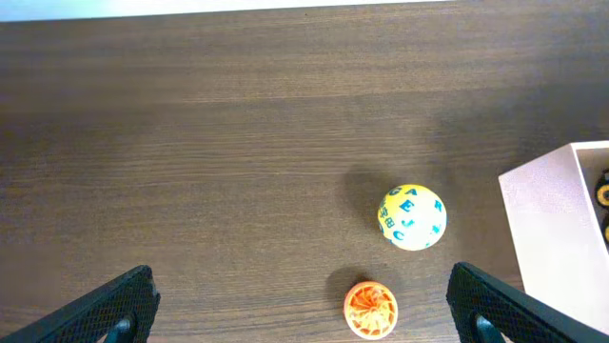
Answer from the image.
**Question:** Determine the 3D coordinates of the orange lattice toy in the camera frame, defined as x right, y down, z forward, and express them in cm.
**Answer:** (6.2, 12.8, 29.8)

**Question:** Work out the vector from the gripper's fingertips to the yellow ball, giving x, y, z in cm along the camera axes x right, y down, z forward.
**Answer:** (10.1, 0.9, 19.4)

